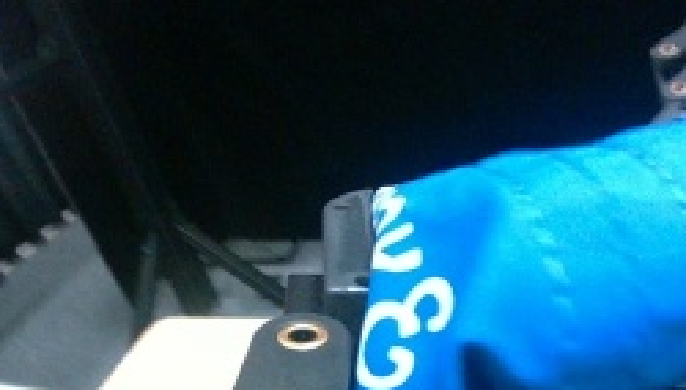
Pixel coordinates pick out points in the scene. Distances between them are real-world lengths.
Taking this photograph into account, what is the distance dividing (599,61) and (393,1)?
1.363ft

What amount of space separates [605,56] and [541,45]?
0.116 meters

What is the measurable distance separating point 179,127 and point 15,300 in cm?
102.4

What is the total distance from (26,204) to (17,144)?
23.7 cm

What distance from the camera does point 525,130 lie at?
1297 millimetres

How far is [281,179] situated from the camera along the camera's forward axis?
1.636 metres

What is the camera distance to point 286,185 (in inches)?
64.50

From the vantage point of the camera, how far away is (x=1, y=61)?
1232 millimetres

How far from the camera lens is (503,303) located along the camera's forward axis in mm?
62

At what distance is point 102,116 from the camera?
1.333 m

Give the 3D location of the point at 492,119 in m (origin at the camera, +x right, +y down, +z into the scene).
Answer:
(0.322, -0.162, 1.311)

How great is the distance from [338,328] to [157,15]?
1482 mm

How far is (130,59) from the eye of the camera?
1.516 meters

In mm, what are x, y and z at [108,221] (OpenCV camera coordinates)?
(-587, 66, 1468)

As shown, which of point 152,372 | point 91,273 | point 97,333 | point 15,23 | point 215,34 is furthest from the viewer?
point 91,273

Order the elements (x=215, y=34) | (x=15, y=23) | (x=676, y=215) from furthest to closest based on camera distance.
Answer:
(x=215, y=34) → (x=15, y=23) → (x=676, y=215)

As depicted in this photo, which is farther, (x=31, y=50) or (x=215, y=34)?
(x=215, y=34)

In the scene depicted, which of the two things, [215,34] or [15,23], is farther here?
[215,34]

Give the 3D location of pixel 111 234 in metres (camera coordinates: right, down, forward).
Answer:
(-0.585, 0.101, 1.479)

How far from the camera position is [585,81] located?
118.4 centimetres

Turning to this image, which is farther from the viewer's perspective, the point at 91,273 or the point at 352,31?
the point at 91,273

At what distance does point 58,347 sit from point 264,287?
705mm

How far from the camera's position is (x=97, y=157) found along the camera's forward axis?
1.421 meters
